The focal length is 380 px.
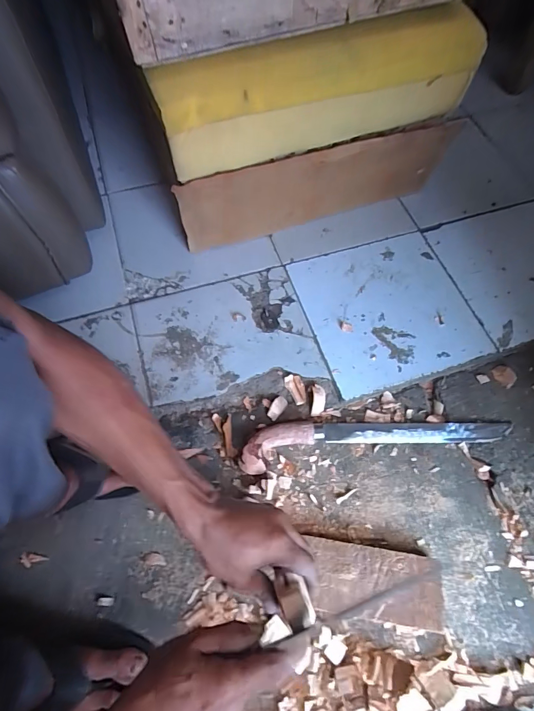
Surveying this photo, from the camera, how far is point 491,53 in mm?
949

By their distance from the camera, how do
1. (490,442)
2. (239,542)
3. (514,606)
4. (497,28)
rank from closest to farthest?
1. (239,542)
2. (514,606)
3. (490,442)
4. (497,28)

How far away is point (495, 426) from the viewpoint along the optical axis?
607mm

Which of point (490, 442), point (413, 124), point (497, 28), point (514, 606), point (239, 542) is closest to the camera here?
point (239, 542)

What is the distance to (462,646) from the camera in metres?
0.474

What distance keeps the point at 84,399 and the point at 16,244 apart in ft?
0.987

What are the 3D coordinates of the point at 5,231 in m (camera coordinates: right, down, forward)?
(-0.337, -0.160, 0.491)

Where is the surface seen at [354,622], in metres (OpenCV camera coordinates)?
(0.112, 0.343, 0.487)

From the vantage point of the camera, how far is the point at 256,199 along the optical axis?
2.180 feet

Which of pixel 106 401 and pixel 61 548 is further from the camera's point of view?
pixel 61 548

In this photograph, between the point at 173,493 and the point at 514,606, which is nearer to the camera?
the point at 173,493

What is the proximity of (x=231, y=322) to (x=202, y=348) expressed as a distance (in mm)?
69

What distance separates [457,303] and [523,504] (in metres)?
0.343

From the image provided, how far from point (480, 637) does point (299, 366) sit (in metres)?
0.432

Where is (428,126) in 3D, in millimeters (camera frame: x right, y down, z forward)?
(288, -407, 675)

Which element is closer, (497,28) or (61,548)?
(61,548)

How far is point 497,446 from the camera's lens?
0.593 m

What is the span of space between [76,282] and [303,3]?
533 mm

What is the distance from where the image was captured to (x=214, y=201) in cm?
63.2

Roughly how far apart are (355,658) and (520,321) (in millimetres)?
594

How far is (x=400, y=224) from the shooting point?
76.4cm

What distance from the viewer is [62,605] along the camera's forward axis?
49.2 cm

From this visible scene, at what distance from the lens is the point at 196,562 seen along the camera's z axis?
517 mm
